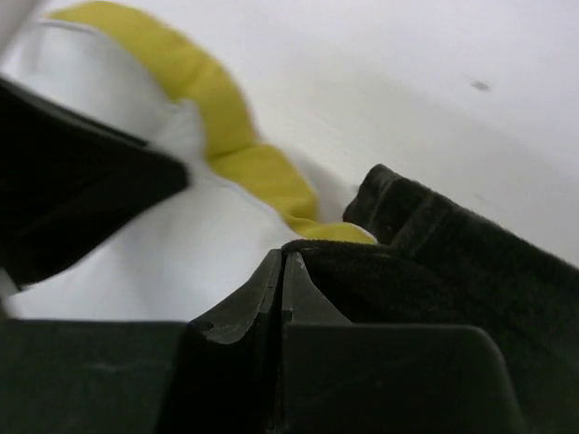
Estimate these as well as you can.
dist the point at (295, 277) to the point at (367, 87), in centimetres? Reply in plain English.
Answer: The real-world distance between the point at (295, 277) and the point at (367, 87) is approximately 33.9 centimetres.
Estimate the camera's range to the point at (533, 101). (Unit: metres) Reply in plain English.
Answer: From the viewpoint of this photo, the point at (533, 101) is 0.354 metres away.
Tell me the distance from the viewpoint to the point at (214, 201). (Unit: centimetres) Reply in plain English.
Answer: From the lens, the point at (214, 201) is about 19.8 centimetres away.
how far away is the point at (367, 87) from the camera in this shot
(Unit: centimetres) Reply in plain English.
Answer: The point at (367, 87) sits 39.6 centimetres from the camera.
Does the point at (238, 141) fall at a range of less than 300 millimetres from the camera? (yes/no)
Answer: Yes.
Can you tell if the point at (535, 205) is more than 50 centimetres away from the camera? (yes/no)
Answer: No.
